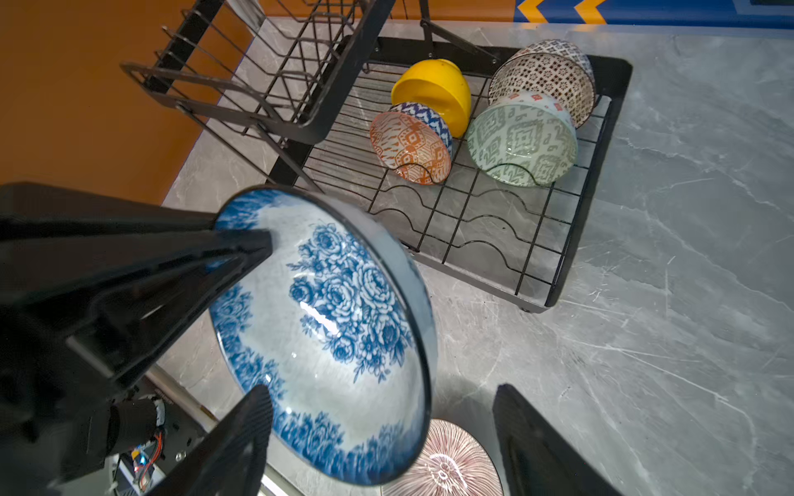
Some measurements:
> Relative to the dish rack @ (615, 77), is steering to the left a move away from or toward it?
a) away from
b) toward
a)
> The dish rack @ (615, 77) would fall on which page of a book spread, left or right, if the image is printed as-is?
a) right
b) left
a)
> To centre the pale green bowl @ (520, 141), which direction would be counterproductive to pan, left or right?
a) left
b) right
a)
